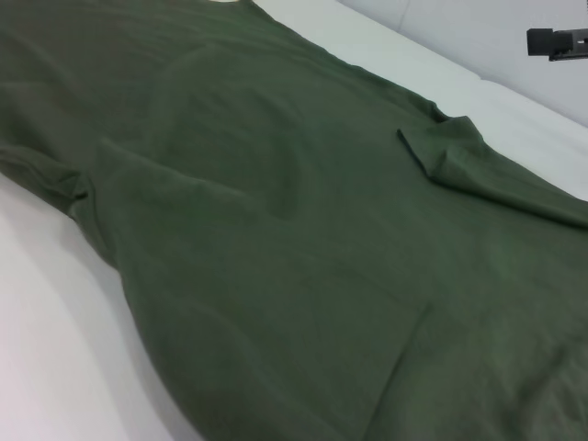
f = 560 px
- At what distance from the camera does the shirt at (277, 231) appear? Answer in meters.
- 0.341 metres.
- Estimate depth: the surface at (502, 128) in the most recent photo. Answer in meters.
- 0.704 metres.
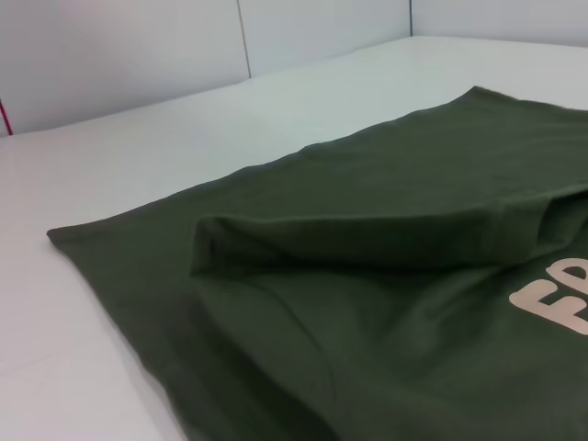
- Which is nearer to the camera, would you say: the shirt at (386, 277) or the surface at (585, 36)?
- The shirt at (386, 277).
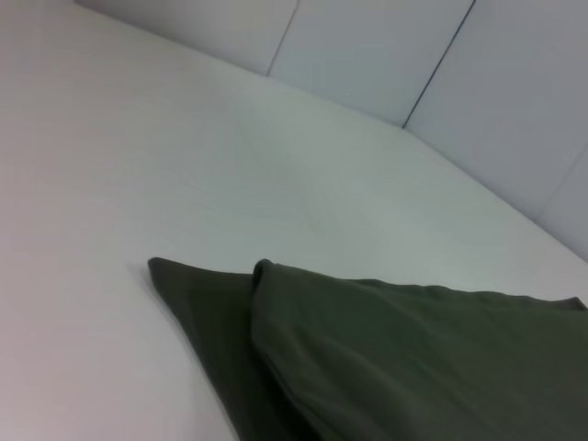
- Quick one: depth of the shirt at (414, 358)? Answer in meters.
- 0.364 metres.
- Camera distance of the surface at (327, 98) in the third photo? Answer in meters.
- 1.141 metres.
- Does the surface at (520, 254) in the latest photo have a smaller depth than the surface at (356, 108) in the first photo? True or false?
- False.
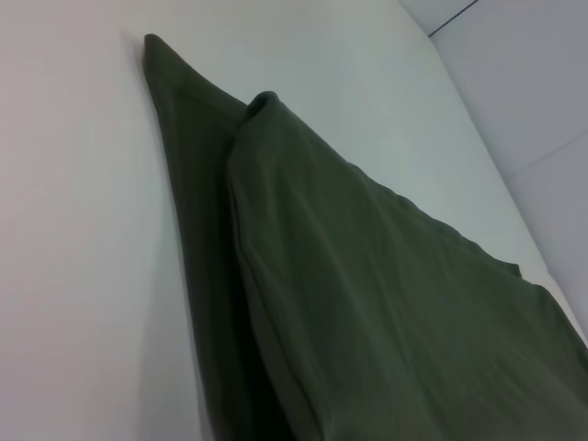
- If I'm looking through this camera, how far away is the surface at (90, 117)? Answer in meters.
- 0.223 metres.
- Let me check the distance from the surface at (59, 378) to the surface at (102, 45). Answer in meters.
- 0.159 metres.
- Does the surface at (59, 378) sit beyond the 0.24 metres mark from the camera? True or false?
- False.
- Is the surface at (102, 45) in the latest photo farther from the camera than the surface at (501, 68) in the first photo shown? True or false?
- False.
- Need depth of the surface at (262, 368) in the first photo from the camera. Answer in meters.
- 0.241 metres.
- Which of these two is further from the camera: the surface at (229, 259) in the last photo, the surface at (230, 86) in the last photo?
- The surface at (230, 86) in the last photo.
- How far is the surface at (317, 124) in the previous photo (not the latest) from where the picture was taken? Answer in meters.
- 0.894 metres.
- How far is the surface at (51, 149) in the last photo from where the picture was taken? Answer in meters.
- 0.198 metres.
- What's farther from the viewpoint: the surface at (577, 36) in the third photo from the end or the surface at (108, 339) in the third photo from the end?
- The surface at (577, 36) in the third photo from the end.
